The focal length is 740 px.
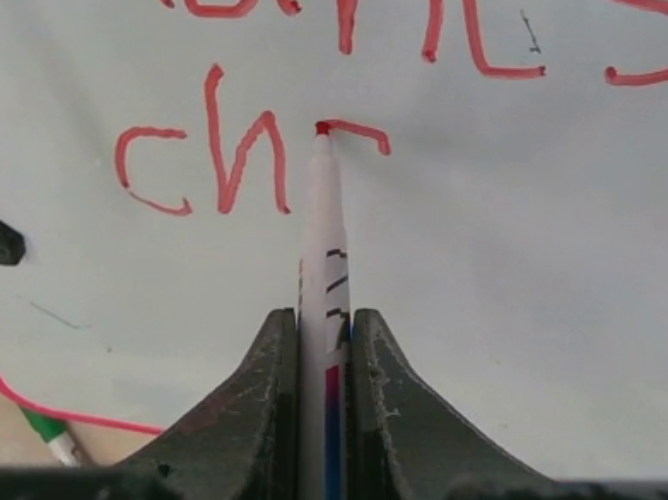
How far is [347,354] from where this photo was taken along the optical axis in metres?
0.118

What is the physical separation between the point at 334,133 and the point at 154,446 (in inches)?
4.51

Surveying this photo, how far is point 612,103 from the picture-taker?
0.162 m

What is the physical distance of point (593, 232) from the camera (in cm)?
19.4

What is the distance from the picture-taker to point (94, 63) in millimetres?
178

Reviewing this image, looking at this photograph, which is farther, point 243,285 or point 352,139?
point 243,285

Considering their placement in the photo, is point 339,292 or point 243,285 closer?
point 339,292

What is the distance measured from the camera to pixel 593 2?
5.68 inches

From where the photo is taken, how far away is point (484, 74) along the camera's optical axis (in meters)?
0.162

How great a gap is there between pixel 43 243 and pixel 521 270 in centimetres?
15.0

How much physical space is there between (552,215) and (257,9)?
9.2 centimetres

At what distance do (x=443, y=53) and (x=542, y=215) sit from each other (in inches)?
2.21

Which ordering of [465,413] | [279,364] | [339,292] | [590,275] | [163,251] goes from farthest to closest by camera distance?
[465,413] → [163,251] → [590,275] → [339,292] → [279,364]

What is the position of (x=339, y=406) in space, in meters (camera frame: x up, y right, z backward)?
(-0.024, 0.001, -0.117)

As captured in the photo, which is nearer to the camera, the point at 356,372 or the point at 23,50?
the point at 356,372

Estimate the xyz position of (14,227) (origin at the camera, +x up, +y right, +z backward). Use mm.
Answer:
(7, -101, -235)

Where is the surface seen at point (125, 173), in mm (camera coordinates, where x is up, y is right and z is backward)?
(22, -58, -206)

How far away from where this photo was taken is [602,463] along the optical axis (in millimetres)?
289

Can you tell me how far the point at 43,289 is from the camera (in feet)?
0.852

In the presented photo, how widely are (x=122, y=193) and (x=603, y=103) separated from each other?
13.3 centimetres

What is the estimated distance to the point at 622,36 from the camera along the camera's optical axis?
0.149 metres

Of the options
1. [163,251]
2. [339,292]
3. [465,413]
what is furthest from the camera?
[465,413]

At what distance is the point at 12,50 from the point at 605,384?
0.675 feet
